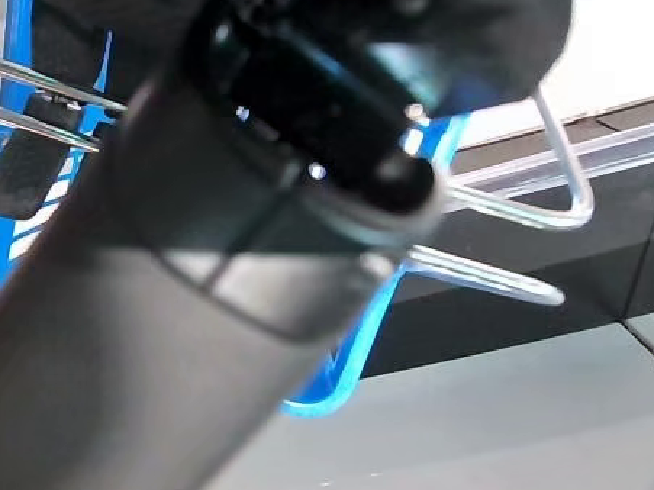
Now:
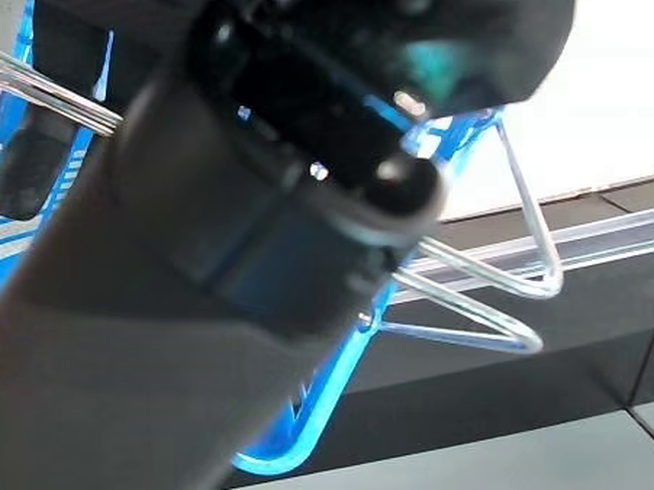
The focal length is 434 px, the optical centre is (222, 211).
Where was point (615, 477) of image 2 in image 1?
[610, 384]
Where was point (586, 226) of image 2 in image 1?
[577, 146]
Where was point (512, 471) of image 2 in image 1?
[511, 382]
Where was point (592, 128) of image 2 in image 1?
[585, 53]
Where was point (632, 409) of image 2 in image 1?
[627, 321]
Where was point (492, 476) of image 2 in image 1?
[492, 386]
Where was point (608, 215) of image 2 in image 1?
[600, 135]
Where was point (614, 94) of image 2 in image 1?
[605, 18]
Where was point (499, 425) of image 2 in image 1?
[498, 340]
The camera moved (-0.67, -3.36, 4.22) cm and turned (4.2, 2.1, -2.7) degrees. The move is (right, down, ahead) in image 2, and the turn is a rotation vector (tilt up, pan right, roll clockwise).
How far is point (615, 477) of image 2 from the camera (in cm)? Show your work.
Same point in image 1: (610, 384)
Lens distortion: too large to triangulate
Depth ≈ 52.0 cm
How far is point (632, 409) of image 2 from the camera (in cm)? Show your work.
Same point in image 1: (627, 321)
Lens distortion: too large to triangulate
Depth ≈ 55.1 cm
